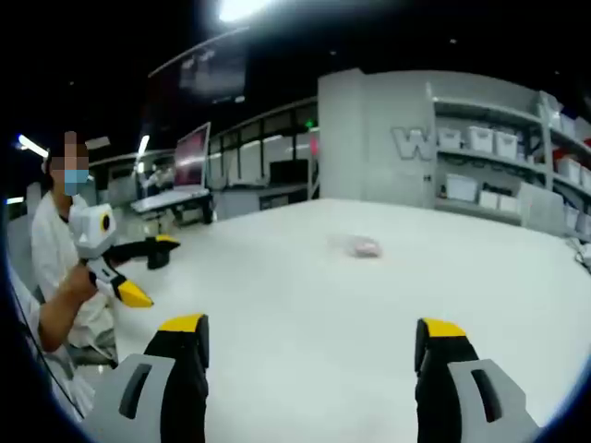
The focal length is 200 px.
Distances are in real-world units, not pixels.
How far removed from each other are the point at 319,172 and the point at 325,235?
2063 mm

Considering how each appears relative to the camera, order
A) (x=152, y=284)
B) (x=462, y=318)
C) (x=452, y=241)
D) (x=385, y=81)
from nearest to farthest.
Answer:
(x=462, y=318) < (x=152, y=284) < (x=452, y=241) < (x=385, y=81)

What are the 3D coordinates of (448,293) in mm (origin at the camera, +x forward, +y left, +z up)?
(201, -192, -88)

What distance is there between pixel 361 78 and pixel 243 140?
8.354 feet

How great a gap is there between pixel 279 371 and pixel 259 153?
3642mm

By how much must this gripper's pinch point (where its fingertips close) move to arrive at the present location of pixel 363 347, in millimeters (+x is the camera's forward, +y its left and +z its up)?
(19, -40, -51)

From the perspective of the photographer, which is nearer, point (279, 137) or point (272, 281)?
point (272, 281)

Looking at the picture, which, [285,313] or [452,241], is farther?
[452,241]

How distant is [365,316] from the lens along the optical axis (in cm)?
18.9

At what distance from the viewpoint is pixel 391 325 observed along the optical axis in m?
0.17

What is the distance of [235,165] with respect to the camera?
3686 millimetres

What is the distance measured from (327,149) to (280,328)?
2.36 meters

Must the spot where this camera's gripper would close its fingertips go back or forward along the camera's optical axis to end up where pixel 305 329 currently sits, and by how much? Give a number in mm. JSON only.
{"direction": "forward", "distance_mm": 48}

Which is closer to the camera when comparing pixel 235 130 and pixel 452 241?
pixel 452 241

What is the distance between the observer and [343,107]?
2005 millimetres

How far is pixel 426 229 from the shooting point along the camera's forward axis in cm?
48.5

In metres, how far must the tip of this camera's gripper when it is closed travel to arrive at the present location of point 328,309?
0.09

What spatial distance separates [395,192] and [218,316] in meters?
2.14

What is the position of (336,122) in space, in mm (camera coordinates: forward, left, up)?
(2102, -369, 1313)

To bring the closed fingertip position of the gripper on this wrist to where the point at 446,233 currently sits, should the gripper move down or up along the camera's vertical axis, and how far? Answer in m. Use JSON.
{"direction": "up", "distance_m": 0.045}

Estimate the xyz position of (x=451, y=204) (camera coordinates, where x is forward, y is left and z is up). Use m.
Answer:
(1.212, -1.138, 0.197)

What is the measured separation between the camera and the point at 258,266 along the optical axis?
30.9cm

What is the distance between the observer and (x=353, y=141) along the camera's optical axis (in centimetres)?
206.8

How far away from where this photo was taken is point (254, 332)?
0.17 meters

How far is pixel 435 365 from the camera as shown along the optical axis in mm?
48

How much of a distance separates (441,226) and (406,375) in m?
0.55

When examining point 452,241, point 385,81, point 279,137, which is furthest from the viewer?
point 279,137
